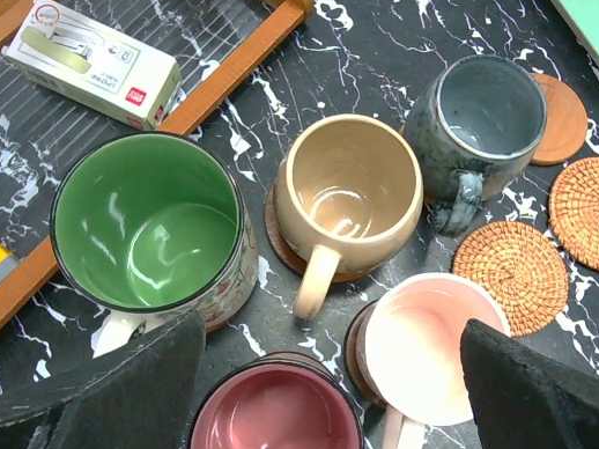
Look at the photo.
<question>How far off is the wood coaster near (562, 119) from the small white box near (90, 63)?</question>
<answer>39.8cm.</answer>
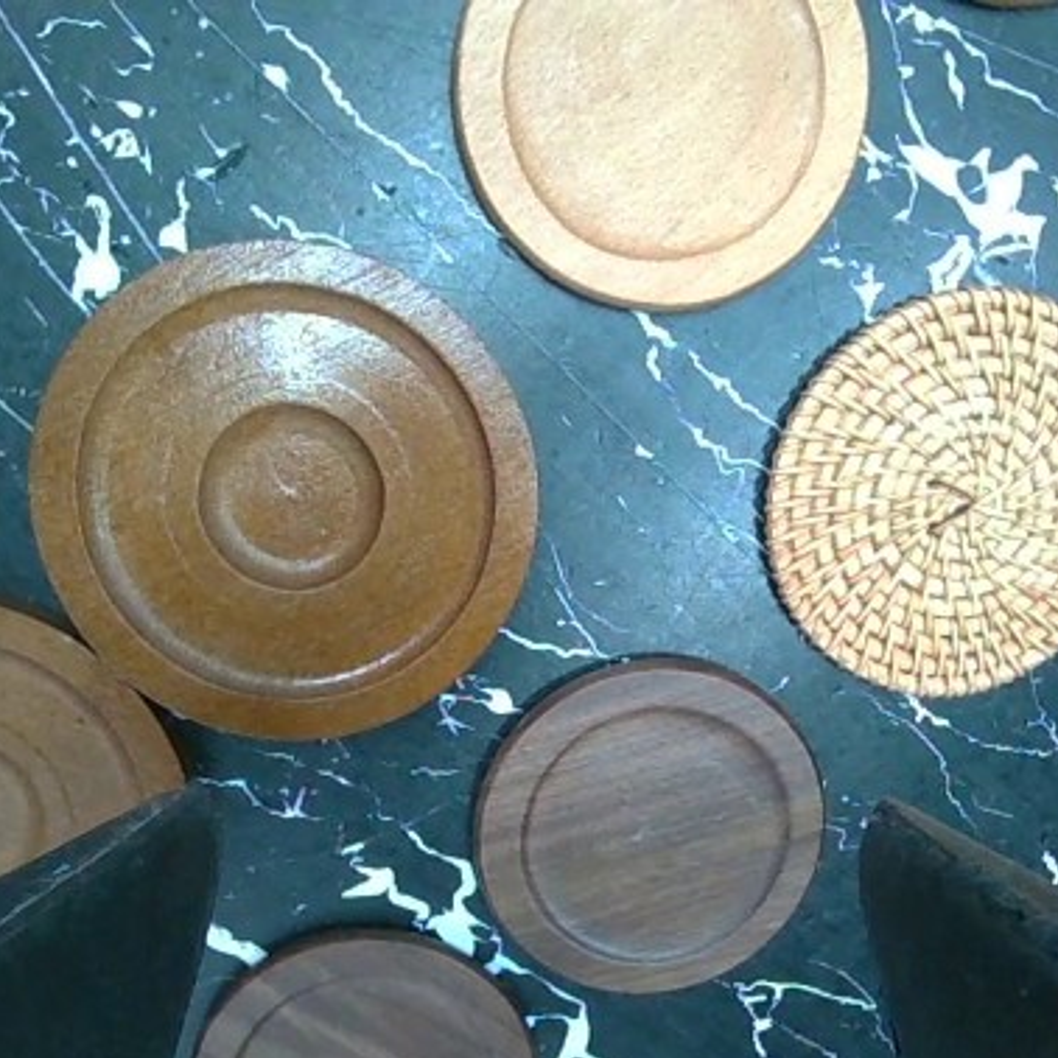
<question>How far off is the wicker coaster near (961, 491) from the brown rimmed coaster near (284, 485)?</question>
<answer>15.9cm.</answer>
